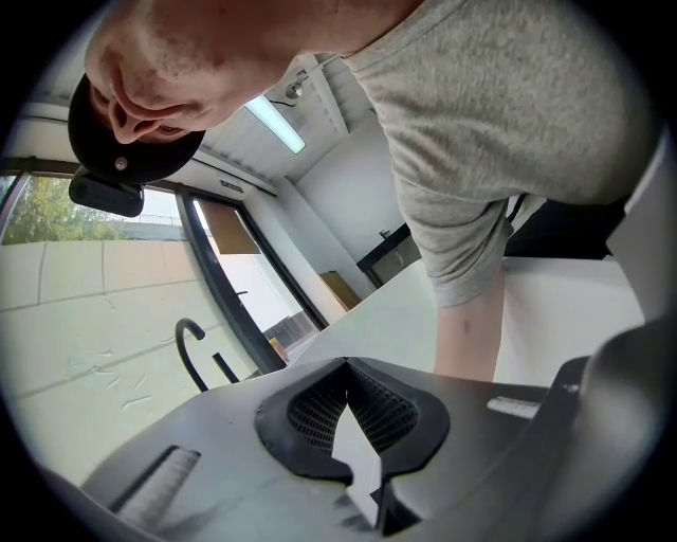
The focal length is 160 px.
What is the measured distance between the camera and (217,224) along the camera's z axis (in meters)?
1.39

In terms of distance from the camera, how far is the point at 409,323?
2.086 ft

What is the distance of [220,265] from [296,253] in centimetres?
85.8

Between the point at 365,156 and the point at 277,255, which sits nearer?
the point at 277,255

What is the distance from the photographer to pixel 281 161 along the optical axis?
2.14 meters

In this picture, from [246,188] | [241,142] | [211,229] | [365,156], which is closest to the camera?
[211,229]

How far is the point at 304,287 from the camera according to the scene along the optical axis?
1.85 metres

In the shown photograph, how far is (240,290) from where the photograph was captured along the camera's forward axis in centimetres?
120.6

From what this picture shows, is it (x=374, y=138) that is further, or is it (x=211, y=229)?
(x=374, y=138)

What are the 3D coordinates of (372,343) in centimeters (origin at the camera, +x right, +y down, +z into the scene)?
(15.4, 33.3, 69.2)

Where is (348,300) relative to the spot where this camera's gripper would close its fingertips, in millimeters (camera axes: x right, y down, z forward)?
(104, 303, 1848)

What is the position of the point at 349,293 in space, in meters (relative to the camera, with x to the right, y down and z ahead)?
(0.133, 0.296, 2.098)

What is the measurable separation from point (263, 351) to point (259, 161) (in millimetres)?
2413

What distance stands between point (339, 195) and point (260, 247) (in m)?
1.43

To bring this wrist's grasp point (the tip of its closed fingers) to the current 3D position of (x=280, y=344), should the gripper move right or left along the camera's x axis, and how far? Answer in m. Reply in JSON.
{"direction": "left", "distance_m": 0.487}

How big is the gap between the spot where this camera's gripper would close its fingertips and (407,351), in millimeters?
668

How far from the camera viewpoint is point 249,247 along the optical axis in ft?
5.34

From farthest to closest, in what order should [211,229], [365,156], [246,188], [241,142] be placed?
[365,156]
[246,188]
[241,142]
[211,229]

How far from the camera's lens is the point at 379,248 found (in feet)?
6.26

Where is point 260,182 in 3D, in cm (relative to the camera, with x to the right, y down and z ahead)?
(-116.8, -132.1, 204.9)

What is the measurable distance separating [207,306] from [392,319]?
1.17 m

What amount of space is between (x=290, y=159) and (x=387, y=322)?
272.5 centimetres

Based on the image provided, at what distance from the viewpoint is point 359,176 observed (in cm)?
226.2

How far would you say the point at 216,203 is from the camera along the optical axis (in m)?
1.57

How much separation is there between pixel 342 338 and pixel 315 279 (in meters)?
1.11

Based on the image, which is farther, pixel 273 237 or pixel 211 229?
pixel 273 237

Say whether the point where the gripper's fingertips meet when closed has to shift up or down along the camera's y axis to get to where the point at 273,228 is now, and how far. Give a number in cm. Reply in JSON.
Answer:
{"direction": "up", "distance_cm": 60.3}
